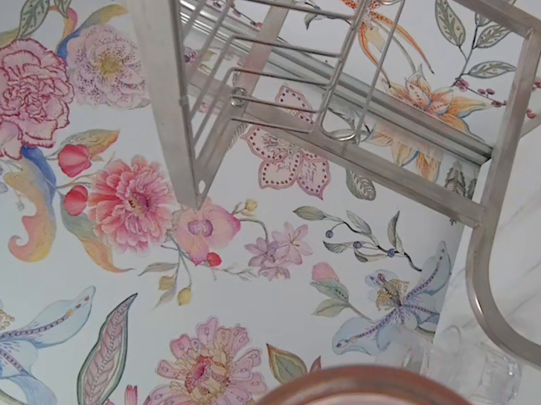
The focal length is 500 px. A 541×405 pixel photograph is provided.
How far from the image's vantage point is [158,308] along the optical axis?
2.437 ft

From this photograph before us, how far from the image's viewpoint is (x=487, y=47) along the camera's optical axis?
623 mm

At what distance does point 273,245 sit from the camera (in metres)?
0.776

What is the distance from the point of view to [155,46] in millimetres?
145

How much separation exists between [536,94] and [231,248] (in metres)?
0.488

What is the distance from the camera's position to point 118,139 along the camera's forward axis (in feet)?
2.598

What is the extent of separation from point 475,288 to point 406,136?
1.846ft

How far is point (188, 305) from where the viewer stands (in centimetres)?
74.6

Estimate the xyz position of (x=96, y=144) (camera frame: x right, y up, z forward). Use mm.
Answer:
(-245, 79, 788)

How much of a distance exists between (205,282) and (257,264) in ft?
0.254

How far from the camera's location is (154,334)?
2.408ft

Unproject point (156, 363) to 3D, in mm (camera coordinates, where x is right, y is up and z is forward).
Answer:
(-150, -209, 726)

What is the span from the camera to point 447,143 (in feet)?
2.662

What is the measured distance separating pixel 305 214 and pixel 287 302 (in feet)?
0.429

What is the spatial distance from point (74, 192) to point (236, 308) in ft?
0.903

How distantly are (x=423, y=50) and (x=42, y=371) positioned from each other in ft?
2.144

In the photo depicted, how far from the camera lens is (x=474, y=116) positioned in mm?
755

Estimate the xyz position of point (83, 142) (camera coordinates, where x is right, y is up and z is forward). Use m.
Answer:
(-0.262, 0.082, 0.787)
